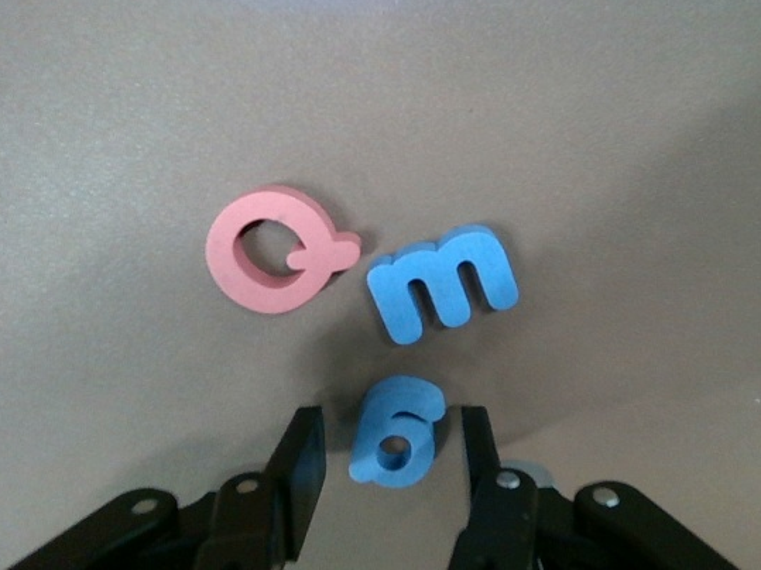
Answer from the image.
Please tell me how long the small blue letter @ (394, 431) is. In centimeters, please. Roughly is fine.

Roughly 3cm.

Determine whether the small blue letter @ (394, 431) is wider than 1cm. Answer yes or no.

Yes

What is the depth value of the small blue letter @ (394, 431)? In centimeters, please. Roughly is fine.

16cm.

